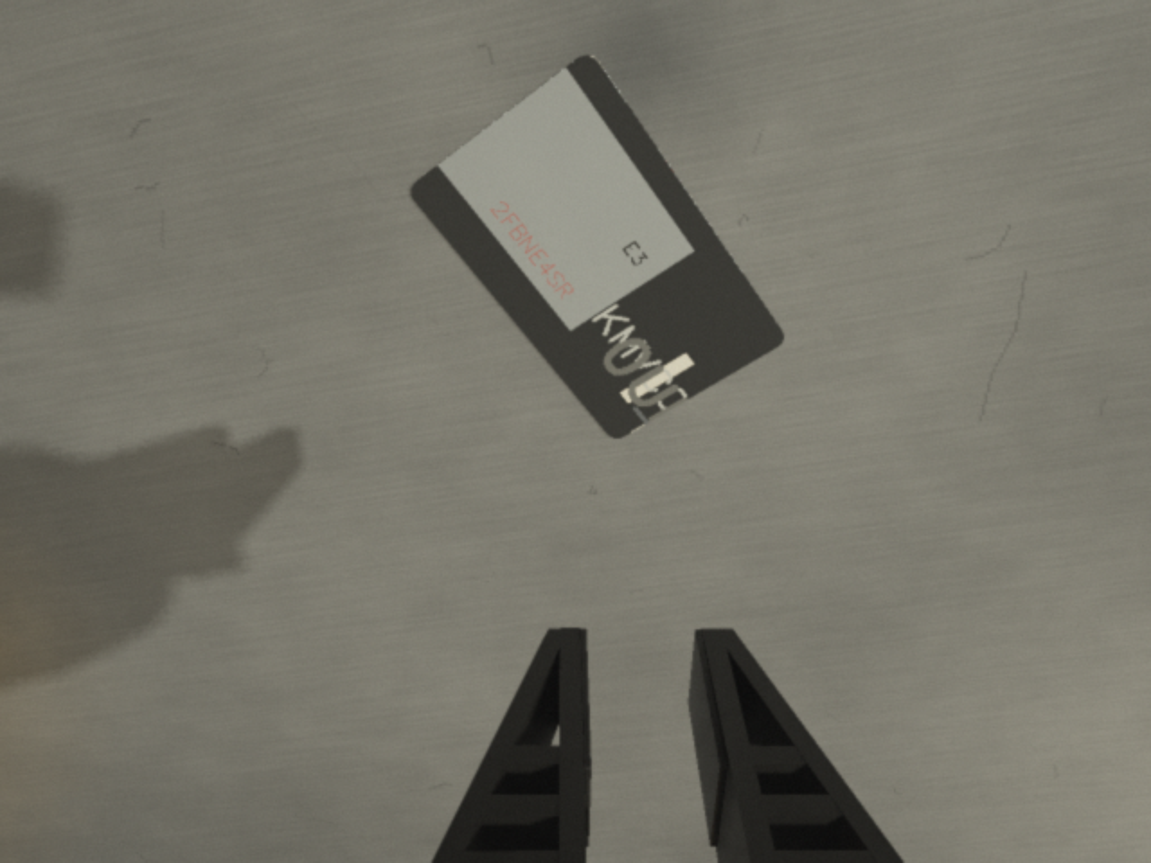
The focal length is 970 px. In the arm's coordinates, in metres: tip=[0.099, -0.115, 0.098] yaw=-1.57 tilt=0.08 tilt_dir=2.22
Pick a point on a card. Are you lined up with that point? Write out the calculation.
Card: pixel (597, 250)
Going straight down, the gripper lands at: (635, 249)
Offset right in the picture: about -0.009 m
Offset up in the picture: about 0.000 m
Picture right, in the arm's axes = (cos(yaw), sin(yaw)) = (cos(-1.57), sin(-1.57)) = (0.001, -1.000)
Picture up, in the arm's axes = (-sin(yaw), cos(yaw)) = (1.000, 0.001)
Move = offset right * picture right + offset up * picture up = -0.009 * (0.001, -1.000) + 0.000 * (1.000, 0.001) = (0.000, 0.009) m
Goal = tip + move = (0.099, -0.115) + (0.000, 0.009) = (0.099, -0.106) m
Length of the move = sqrt(0.000^2 + 0.009^2) = 0.009 m
Lined up (within 0.02 m)? 0.009 < 0.02, so yes
